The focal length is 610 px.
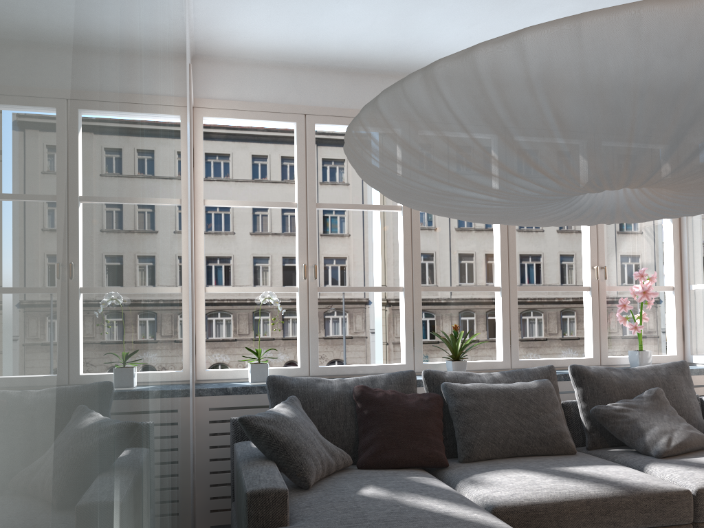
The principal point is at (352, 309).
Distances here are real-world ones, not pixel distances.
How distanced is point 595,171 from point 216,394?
8.27 feet

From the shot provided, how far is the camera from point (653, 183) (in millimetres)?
1395

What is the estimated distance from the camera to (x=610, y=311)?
49187 millimetres

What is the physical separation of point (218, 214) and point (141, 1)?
2407 inches

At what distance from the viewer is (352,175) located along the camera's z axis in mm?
58226

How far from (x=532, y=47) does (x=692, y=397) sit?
128 inches

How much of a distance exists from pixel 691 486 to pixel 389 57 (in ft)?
9.40

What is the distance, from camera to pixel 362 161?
62.2 inches

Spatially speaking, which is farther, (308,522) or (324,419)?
(324,419)

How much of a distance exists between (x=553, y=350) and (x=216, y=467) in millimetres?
50276

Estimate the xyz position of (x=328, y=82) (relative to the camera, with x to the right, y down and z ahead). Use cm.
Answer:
(-15, -145, 388)

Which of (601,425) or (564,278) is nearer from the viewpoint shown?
(601,425)

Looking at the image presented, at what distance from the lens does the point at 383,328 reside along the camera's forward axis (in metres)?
55.1

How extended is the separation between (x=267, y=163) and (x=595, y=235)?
2267 inches

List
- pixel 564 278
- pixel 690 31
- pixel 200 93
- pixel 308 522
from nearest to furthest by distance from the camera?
1. pixel 690 31
2. pixel 308 522
3. pixel 200 93
4. pixel 564 278

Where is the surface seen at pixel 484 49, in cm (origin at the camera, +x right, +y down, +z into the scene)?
(24, -47, 109)

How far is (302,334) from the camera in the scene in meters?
3.78

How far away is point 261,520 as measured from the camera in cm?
215

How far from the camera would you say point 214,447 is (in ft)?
11.3

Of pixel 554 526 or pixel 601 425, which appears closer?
pixel 554 526

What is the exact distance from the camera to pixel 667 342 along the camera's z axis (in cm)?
2920

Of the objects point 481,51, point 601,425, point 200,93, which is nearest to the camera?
point 481,51

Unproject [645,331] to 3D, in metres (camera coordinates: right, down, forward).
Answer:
(23.29, 1.74, 48.17)
